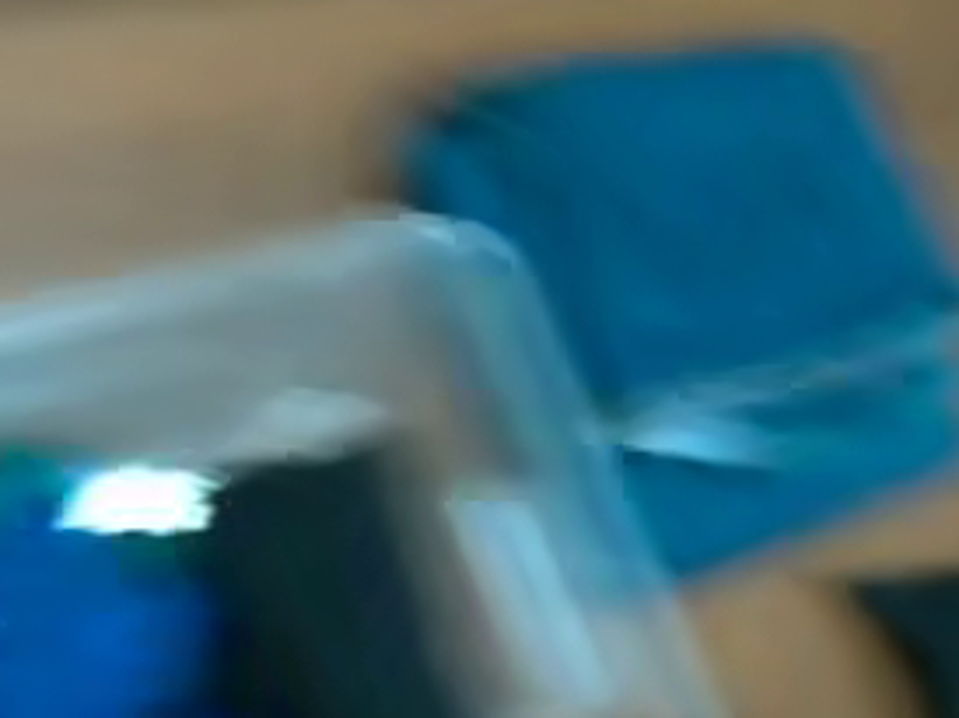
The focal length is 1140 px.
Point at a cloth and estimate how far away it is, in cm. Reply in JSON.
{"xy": [687, 176], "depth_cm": 58.7}
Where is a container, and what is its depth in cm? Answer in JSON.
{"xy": [236, 355], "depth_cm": 42.0}
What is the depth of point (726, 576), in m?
0.577
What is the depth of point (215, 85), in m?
0.523
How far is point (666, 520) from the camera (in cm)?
51.7
